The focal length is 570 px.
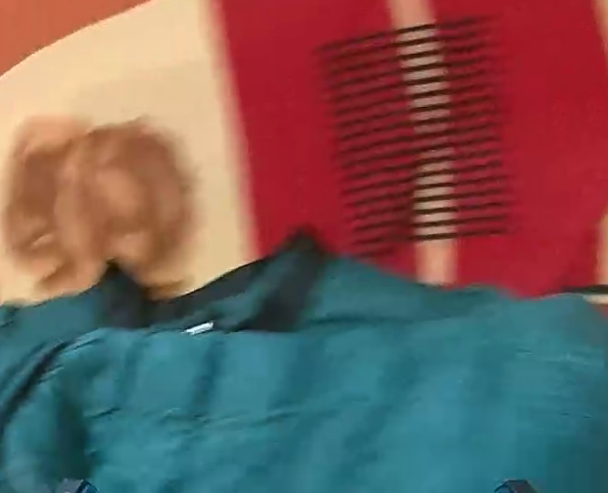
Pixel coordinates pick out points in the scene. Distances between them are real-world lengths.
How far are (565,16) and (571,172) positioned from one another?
9.8 cm

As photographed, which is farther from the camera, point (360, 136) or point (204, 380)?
point (360, 136)

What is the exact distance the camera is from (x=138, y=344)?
0.925 ft

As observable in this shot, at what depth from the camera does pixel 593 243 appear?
0.31 m

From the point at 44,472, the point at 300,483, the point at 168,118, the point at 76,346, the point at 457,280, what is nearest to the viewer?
the point at 300,483

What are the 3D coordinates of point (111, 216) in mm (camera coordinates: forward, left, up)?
(403, 143, 25)

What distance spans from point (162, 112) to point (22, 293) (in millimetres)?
201

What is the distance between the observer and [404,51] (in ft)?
1.09

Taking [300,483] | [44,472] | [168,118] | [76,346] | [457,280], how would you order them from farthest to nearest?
[168,118] → [457,280] → [76,346] → [44,472] → [300,483]

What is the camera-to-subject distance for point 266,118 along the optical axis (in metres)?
0.36

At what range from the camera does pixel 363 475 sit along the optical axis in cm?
19.2

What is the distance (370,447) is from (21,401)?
195mm

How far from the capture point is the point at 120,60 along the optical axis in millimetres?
389

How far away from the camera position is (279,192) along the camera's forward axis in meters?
0.36

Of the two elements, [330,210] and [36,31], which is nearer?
[330,210]

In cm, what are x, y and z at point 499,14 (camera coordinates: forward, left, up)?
(31.2, -11.9, 14.7)

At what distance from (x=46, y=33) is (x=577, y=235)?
42.0cm

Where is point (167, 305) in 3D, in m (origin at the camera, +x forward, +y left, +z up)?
(0.376, 0.094, -0.039)

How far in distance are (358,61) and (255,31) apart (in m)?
0.07

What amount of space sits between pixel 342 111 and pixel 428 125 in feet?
0.18

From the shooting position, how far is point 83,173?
408 millimetres

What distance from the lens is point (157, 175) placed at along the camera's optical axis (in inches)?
15.32

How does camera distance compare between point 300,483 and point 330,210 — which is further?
point 330,210
